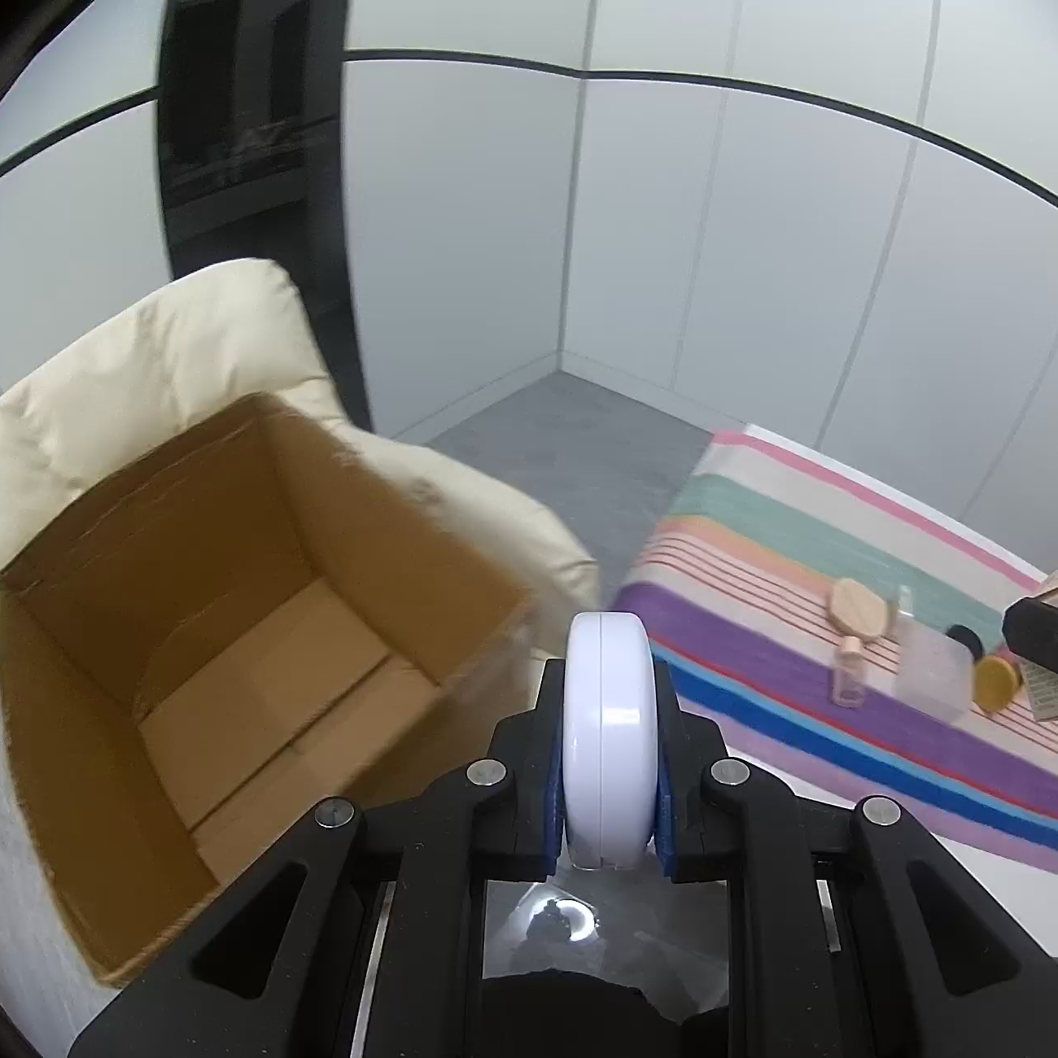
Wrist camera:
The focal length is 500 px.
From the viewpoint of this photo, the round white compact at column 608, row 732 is 0.081 meters away.
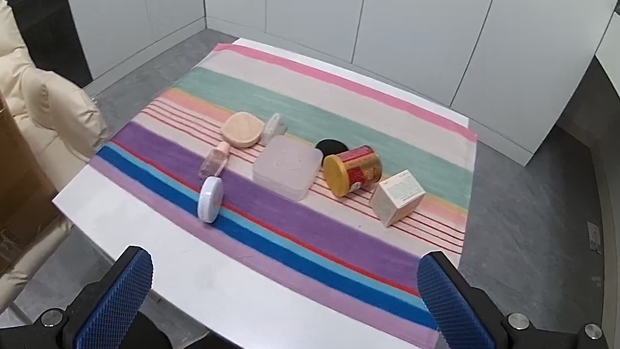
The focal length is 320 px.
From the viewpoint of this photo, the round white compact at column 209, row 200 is 0.361 meters away.
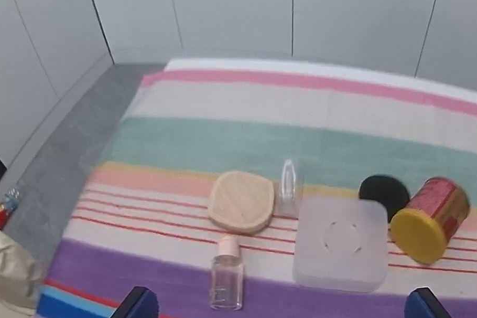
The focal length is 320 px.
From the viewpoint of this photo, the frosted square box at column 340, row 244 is 0.266 meters away.
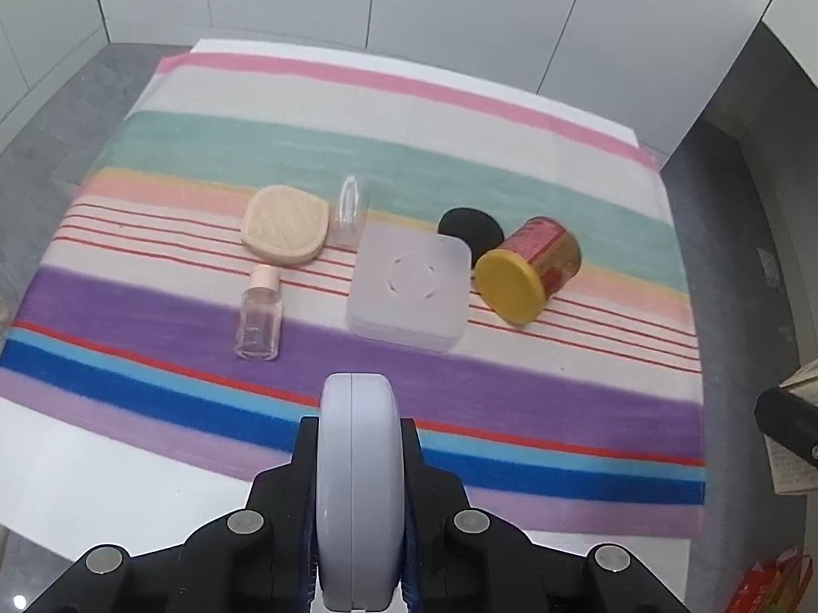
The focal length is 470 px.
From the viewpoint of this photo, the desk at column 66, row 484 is 0.249 meters away.
